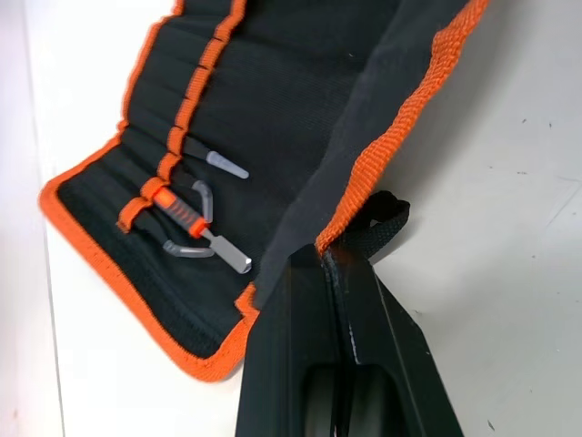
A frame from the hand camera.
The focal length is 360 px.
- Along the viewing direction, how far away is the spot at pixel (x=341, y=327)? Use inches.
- 2.5 inches
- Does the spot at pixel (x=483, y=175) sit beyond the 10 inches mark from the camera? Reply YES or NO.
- NO
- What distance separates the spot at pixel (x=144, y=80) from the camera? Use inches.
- 8.6 inches
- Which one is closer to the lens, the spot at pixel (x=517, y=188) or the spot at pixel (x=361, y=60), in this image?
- the spot at pixel (x=517, y=188)
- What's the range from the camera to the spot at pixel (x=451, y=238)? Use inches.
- 4.7 inches
